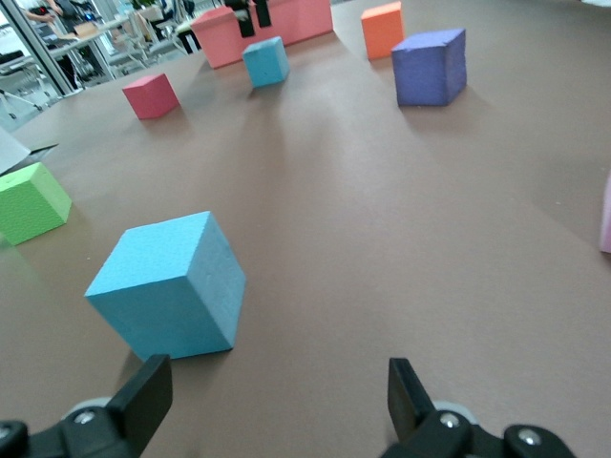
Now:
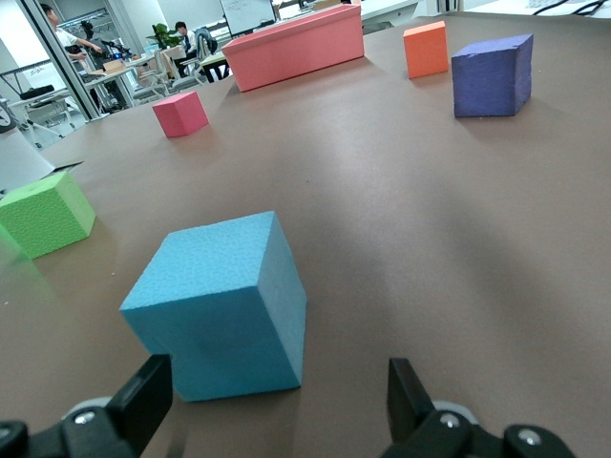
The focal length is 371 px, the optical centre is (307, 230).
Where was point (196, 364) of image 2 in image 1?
[149, 334]
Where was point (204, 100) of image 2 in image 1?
[175, 79]
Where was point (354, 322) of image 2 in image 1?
[280, 298]
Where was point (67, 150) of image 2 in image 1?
[41, 131]
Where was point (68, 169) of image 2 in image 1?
[43, 152]
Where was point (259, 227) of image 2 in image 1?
[196, 226]
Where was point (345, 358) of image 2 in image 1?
[269, 326]
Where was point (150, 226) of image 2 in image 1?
[121, 213]
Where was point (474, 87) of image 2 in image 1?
[412, 78]
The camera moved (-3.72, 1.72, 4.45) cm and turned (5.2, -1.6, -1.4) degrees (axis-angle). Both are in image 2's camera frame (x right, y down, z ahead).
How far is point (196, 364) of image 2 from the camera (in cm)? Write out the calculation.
Match in image 1: (149, 334)
Lens distortion: small
With the camera's turn undone = (149, 334) rotated by (-5.2, 1.6, 1.4) degrees = (154, 366)
Shift in x = 154 - 196 = -42 px
Pixels from centre = 154 - 307 = -153 px
Depth = (focal length * move right - pixels from centre * move ahead) / shift = (371 * (-3.72) - (-153) * 4.45) / (-42) = (-1380.12 - (-680.85)) / (-42) = -699.27 / (-42) = 16.6 cm
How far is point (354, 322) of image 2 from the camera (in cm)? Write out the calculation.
Match in image 1: (280, 298)
Lens distortion: small
With the camera's turn undone = (280, 298) rotated by (-5.2, 1.6, 1.4) degrees = (288, 333)
Shift in x = 288 - 354 = -66 px
Pixels from centre = 288 - 307 = -19 px
Depth = (focal length * move right - pixels from centre * move ahead) / shift = (371 * (-3.72) - (-19) * 4.45) / (-66) = (-1380.12 - (-84.55)) / (-66) = -1295.57 / (-66) = 19.6 cm
